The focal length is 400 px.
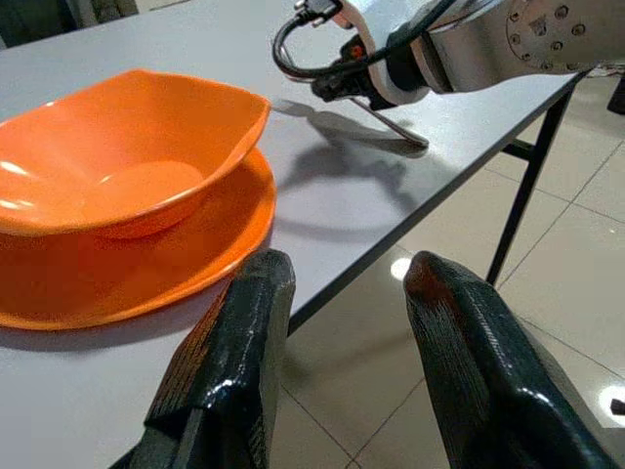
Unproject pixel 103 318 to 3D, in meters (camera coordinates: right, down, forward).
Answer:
(-0.110, 0.043, 0.203)

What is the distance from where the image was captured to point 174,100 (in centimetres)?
30.5

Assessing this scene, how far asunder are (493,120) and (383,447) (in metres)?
0.693

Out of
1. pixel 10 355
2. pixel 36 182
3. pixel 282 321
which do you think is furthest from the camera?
pixel 36 182

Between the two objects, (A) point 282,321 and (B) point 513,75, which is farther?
(B) point 513,75

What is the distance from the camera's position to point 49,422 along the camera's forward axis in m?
0.170

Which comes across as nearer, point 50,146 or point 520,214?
point 50,146

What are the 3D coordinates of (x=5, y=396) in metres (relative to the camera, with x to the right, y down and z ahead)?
(-0.142, 0.073, 0.181)

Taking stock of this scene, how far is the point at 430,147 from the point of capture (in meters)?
0.302

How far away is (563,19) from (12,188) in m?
0.310

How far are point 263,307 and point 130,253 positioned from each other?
19.4cm

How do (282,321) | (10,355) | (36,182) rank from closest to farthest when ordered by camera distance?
(282,321)
(10,355)
(36,182)

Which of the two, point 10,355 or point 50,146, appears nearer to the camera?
point 10,355

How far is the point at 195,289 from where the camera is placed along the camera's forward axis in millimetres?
212

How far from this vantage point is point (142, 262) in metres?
0.229

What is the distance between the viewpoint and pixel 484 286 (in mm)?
75

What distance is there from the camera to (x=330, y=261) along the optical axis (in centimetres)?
22.8

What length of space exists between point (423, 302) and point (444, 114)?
0.283 m

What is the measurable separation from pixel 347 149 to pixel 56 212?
0.663 ft

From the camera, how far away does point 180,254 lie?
234mm

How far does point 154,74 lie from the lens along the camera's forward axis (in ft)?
1.001

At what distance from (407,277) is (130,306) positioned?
0.535ft

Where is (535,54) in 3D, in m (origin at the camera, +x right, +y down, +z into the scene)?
(0.113, -0.094, 0.208)
